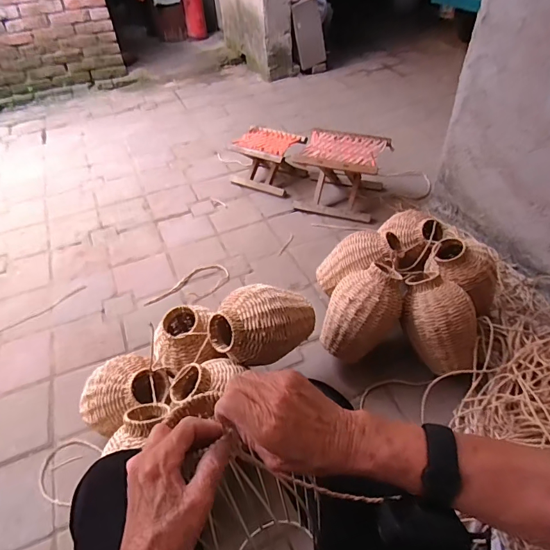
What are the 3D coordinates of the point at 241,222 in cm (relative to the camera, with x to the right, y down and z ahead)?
(-13.8, -21.3, 160.6)

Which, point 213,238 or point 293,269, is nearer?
point 293,269

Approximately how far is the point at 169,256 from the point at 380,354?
839 millimetres

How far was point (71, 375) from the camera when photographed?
1095mm

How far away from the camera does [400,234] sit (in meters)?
1.18

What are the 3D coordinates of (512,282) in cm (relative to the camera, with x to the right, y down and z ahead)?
(81.3, 2.6, 132.3)

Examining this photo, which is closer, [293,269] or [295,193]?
[293,269]

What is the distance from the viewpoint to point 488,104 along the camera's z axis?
1.25 metres

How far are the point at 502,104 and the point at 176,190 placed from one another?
1.32m

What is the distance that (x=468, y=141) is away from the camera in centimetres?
136.1

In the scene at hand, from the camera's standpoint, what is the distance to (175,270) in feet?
4.64

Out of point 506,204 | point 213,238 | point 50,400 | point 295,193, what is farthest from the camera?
point 295,193

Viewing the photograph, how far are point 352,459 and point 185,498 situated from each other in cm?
13.6

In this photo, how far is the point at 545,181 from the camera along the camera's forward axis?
3.863 feet

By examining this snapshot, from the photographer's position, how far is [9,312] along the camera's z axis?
1.32 metres

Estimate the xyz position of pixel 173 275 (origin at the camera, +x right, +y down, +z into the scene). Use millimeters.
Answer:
(-362, 2, 1396)

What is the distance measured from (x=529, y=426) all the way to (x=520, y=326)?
1.181 ft

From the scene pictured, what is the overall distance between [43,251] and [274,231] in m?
0.90

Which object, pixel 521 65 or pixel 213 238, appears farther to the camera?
pixel 213 238

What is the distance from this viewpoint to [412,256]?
114.6cm

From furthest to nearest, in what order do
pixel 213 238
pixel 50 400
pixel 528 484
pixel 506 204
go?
pixel 213 238 → pixel 506 204 → pixel 50 400 → pixel 528 484

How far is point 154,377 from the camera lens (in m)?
0.83

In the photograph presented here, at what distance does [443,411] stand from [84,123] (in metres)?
2.59
